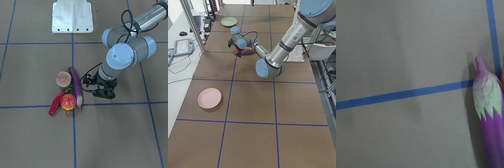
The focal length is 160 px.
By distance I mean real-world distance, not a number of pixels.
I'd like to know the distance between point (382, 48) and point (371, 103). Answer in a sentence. My estimate is 7 centimeters.
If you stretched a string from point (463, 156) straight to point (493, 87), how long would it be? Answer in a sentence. I get 11 centimeters.
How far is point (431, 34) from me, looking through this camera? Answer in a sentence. That's 22 centimeters.
